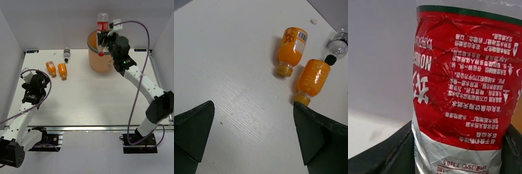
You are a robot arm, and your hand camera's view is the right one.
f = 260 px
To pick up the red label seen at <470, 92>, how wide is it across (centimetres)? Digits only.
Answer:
4.5
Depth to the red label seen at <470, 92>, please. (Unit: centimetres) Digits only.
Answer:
9.8
